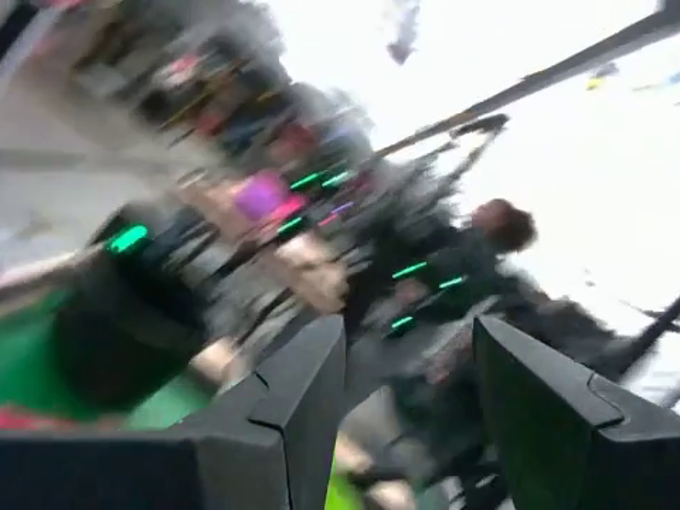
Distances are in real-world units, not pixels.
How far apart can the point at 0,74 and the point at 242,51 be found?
8.581 feet

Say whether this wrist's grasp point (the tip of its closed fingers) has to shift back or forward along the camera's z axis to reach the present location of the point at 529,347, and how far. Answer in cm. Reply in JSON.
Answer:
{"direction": "back", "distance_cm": 2.6}

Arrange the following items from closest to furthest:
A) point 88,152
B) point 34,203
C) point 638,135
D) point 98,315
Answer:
point 98,315 → point 34,203 → point 638,135 → point 88,152

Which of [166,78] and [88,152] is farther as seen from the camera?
[166,78]

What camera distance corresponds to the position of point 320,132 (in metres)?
4.672

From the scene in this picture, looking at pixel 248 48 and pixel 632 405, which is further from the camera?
pixel 248 48

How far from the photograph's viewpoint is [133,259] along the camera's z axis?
62.0 centimetres

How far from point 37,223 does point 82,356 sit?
7.700ft

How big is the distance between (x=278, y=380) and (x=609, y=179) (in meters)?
3.958

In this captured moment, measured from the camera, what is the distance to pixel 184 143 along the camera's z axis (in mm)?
4983

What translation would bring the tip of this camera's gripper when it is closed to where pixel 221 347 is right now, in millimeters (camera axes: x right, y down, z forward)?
(-227, 145, 724)

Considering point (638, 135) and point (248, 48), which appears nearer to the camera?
point (638, 135)

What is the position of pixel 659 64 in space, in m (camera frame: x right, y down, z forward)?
(1.534, -0.917, 2.086)

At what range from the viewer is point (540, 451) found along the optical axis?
0.071 meters

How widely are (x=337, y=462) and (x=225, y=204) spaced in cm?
123.4

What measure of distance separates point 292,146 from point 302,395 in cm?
488.2

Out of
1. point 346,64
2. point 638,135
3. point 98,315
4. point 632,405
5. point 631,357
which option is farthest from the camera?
point 346,64

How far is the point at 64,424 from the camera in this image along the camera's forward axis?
490 millimetres

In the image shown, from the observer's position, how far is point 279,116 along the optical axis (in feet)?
15.706

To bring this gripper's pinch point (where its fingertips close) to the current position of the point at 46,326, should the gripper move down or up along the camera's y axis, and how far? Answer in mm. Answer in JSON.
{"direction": "down", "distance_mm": 68}

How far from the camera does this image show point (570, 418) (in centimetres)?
6.2

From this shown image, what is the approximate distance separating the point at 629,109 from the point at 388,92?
2075 mm

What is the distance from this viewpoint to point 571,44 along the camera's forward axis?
2.034m

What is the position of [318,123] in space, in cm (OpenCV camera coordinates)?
(-21.6, -132.5, 467.5)

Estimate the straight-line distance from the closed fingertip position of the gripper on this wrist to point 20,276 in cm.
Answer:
65.3

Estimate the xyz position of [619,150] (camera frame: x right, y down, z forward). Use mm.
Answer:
(2119, -791, 3320)

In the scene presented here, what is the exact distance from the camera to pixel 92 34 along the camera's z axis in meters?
4.714
